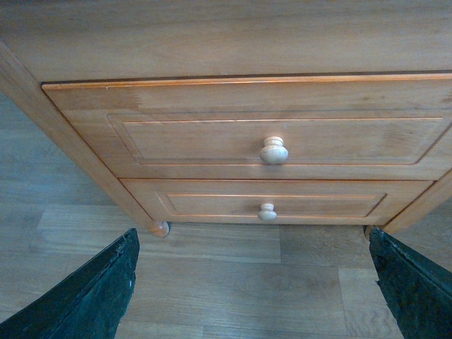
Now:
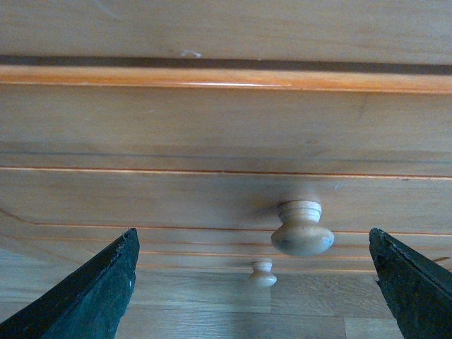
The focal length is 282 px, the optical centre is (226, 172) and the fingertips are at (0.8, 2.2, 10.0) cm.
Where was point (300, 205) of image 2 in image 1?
[271, 138]
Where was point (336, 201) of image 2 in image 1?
[288, 136]
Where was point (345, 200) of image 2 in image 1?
[292, 135]
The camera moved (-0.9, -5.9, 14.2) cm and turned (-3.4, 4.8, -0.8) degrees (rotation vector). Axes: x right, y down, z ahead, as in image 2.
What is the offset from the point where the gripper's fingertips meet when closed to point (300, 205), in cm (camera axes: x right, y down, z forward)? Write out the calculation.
In image 1: (271, 138)
Lens distortion: small
Without the rotation = (271, 138) rotated by (3.4, -4.8, 0.8) degrees = (248, 122)
Parallax in y = 122 - 205 = -83 px
Pixels from centre = 122 - 172 = -50 px
Depth = (focal length · move down - pixels from centre · move ahead) / parallax = (282 · (-5.9) - (-50) · 14.2) / (-83) = (-1663.8 - (-710)) / (-83) = -953.8 / (-83) = 11.5 cm
Right of the camera = (x - centre x) · depth / focal length = (300 - 226) · 11.5 / 282 = 3.0 cm
Down from the camera = (y - centre y) · depth / focal length = (205 - 172) · 11.5 / 282 = 1.3 cm
Offset = (right, down, depth) - fingertips = (3.0, 1.3, 11.5) - (0.8, 2.2, 10.0) = (2.2, -0.9, 1.5) cm
Between the fingers? no
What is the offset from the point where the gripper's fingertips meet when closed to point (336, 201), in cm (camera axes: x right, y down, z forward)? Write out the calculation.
In image 1: (288, 136)
Lens distortion: small
Without the rotation = (288, 136) rotated by (3.4, -4.8, 0.8) degrees = (265, 120)
Parallax in y = 120 - 201 = -81 px
Pixels from centre = 120 - 172 = -52 px
Depth = (focal length · move down - pixels from centre · move ahead) / parallax = (282 · (-5.9) - (-52) · 14.2) / (-81) = (-1663.8 - (-738.4)) / (-81) = -925.4 / (-81) = 11.4 cm
Right of the camera = (x - centre x) · depth / focal length = (336 - 226) · 11.4 / 282 = 4.4 cm
Down from the camera = (y - centre y) · depth / focal length = (201 - 172) · 11.4 / 282 = 1.2 cm
Offset = (right, down, depth) - fingertips = (4.4, 1.2, 11.4) - (0.8, 2.2, 10.0) = (3.6, -1.0, 1.4) cm
Between the fingers? no
